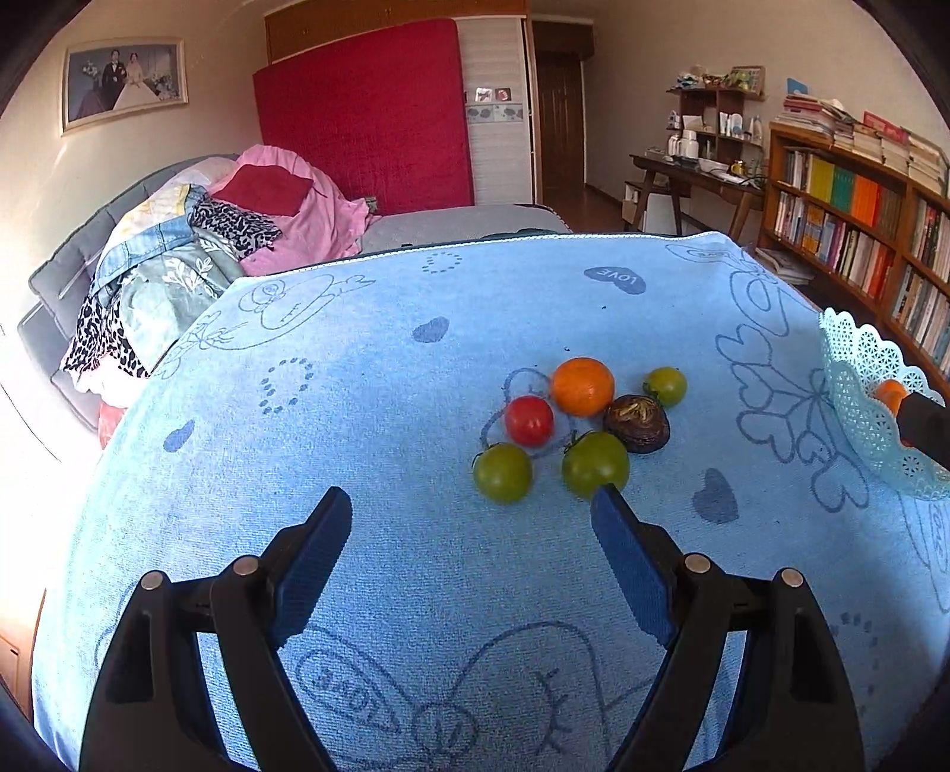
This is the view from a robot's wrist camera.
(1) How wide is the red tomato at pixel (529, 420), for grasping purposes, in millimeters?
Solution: 28 mm.
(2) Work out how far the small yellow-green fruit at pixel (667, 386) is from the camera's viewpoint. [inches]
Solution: 8.3 in.
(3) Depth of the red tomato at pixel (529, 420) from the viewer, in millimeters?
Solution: 198 mm.
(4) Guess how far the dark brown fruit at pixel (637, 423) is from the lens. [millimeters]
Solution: 189 mm.
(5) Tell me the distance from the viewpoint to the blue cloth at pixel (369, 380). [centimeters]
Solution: 26.2 cm.
